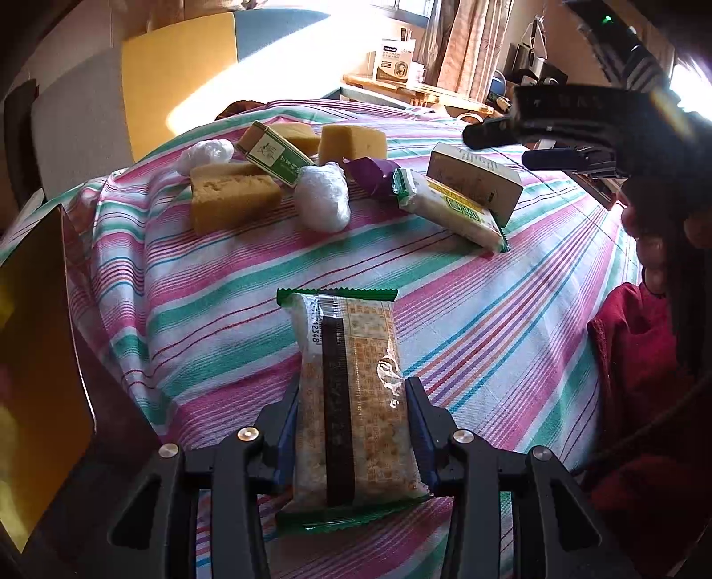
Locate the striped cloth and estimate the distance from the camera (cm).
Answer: (511, 321), 17 cm
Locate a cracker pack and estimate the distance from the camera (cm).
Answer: (351, 401), 10 cm
